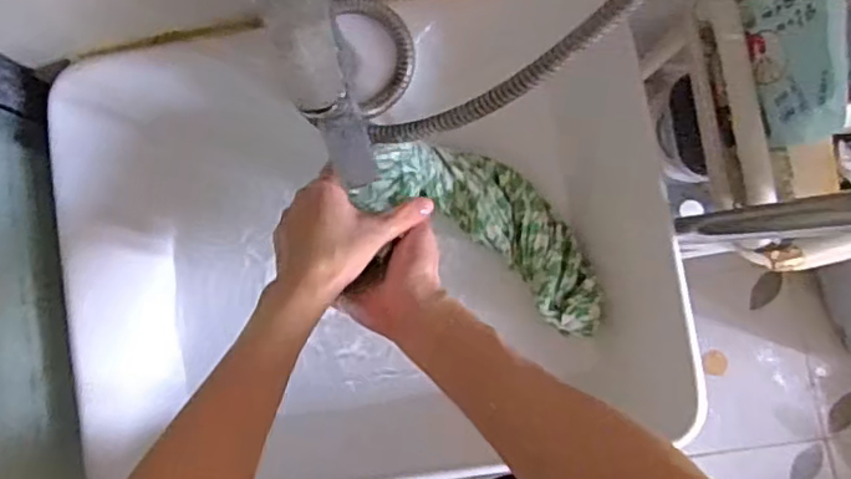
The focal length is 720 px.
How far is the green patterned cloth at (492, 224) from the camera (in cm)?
55.1
